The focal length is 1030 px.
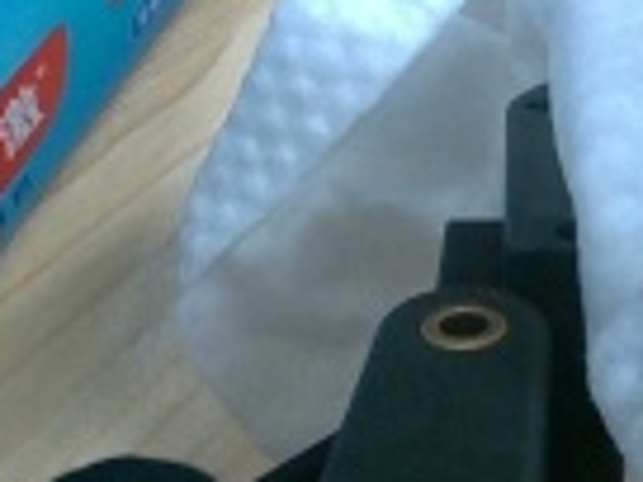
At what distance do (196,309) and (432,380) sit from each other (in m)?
0.06

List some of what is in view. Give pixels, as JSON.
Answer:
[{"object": "white wipe", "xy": [569, 134]}]

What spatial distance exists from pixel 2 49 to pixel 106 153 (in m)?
0.04

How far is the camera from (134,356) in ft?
0.49

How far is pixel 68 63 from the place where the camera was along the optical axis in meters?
0.14

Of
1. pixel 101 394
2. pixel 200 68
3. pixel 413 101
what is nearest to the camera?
pixel 413 101

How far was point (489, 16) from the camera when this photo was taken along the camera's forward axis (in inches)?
3.73

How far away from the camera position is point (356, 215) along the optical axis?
0.349 feet

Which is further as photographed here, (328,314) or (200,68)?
(200,68)

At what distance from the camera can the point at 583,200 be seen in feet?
0.25

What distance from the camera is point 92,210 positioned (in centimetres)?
16.2

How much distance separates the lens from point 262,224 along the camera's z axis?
4.34 inches

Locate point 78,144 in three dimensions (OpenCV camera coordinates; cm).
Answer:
(-3.6, -1.5, 16.8)

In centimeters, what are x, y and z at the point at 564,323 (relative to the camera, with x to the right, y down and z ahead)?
(1.9, 0.7, 8.0)

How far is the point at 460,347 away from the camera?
0.07 m

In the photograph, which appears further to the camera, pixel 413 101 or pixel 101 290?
pixel 101 290

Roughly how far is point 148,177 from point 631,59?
9.9 cm

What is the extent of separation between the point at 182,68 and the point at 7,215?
0.150ft
